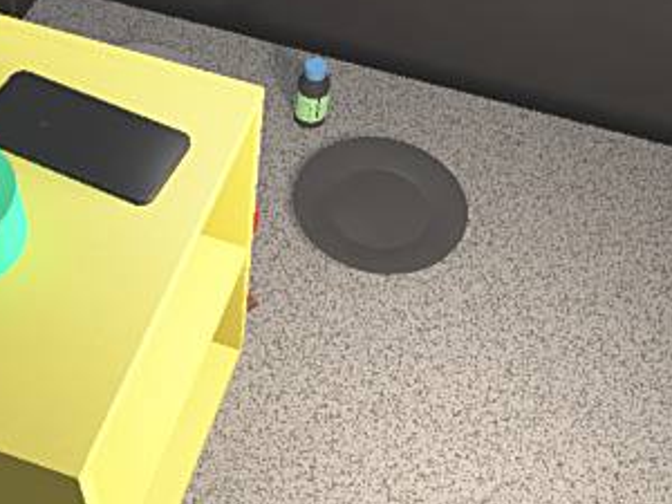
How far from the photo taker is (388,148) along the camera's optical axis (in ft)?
4.185

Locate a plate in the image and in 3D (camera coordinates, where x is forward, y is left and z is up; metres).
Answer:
[379,204], at (1.227, -0.057, 0.063)

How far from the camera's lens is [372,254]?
3.842 ft

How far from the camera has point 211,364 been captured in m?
1.044

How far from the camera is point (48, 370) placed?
1.842 ft

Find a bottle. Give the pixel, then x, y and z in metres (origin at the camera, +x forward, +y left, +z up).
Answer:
(312, 95), at (1.245, 0.034, 0.214)

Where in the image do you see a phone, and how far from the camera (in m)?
[81, 137], 0.668 m

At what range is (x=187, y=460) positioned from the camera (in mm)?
971

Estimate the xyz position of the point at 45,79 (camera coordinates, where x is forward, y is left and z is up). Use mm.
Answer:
(698, 229, 136)

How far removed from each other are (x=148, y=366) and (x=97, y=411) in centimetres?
25.3

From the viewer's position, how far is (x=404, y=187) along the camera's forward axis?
4.102ft

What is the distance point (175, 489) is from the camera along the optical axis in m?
0.950

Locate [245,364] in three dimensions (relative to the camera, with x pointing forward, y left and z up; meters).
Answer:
(1.063, 0.109, -0.134)

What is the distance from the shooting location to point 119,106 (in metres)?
0.692
